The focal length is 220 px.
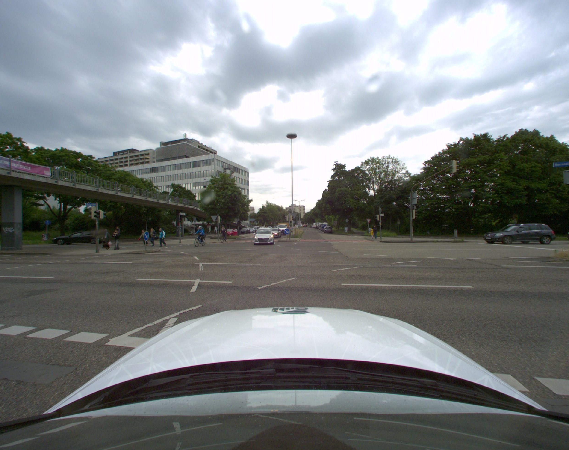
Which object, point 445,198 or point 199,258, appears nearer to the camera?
point 199,258

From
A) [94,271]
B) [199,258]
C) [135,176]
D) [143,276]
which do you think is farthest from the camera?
[135,176]

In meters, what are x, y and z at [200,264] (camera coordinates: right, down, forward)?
(-3.27, 1.52, 8.78)

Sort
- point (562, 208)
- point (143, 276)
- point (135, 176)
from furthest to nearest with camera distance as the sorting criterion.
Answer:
point (135, 176) > point (562, 208) > point (143, 276)

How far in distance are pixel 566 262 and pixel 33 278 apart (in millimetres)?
17496

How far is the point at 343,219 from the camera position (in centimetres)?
5201

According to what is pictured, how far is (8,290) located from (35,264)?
6.10 metres

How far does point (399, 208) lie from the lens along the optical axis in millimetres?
37422

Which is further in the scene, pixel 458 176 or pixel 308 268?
pixel 458 176

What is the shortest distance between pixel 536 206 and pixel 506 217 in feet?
17.8

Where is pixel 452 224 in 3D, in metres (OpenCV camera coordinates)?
(25.07, -0.13, 33.16)

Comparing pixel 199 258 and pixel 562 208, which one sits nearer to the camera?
pixel 199 258

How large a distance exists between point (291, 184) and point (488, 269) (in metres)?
25.6

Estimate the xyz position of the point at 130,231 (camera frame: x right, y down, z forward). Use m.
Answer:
(-28.69, 1.26, 41.86)

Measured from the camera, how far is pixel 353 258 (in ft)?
32.2

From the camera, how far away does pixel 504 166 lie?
27065 millimetres

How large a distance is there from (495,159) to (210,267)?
1462 inches

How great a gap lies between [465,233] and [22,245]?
4871cm

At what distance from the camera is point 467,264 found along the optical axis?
7832mm

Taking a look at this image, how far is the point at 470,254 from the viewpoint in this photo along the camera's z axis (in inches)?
423

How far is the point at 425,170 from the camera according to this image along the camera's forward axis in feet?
122

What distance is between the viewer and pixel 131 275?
6.72 m

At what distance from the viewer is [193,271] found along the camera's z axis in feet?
23.8
